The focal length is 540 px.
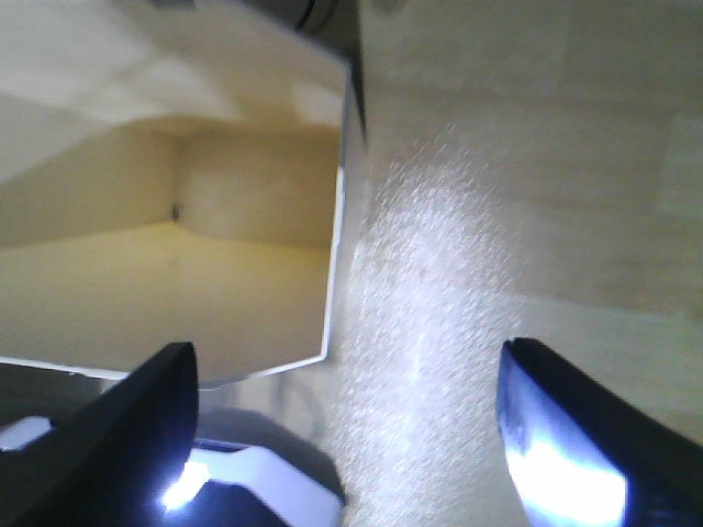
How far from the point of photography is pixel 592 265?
0.711 metres

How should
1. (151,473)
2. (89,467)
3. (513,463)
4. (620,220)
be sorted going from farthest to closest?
(620,220) → (513,463) → (151,473) → (89,467)

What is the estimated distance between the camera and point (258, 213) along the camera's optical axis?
764mm

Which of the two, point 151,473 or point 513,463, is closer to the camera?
point 151,473

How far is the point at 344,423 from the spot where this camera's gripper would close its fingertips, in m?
0.728

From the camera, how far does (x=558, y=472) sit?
0.093 meters

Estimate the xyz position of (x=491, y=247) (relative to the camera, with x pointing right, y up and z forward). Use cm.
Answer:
(18.1, -0.2, 71.3)

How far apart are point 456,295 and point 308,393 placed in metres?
0.265

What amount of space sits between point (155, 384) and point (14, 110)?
42.9 centimetres

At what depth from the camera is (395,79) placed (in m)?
0.721

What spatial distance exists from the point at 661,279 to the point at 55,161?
0.756 m

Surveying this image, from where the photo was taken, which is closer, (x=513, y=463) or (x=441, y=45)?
(x=513, y=463)

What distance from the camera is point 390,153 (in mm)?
714

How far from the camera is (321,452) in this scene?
2.688 ft

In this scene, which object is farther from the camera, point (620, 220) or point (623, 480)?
point (620, 220)

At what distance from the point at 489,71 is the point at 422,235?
0.769 ft

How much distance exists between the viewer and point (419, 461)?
796 millimetres

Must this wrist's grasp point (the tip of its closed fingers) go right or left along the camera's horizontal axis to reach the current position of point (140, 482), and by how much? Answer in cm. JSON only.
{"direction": "left", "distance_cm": 3.4}

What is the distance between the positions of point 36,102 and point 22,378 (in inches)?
21.76

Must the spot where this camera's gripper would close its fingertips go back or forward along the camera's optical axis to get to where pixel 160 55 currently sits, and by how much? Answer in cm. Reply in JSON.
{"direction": "forward", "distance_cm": 26.5}

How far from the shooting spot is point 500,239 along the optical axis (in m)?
0.714

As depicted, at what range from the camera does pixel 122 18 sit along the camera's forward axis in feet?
1.035

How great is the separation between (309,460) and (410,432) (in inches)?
6.30

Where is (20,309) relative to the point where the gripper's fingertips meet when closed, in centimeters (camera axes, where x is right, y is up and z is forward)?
(-23.9, -1.5, 27.4)

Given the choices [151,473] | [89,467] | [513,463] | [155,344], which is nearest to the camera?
[89,467]

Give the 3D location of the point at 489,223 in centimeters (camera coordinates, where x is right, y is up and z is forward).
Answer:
(17.8, 2.9, 71.5)

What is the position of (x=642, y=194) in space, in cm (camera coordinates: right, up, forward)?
(39.8, 7.0, 75.9)
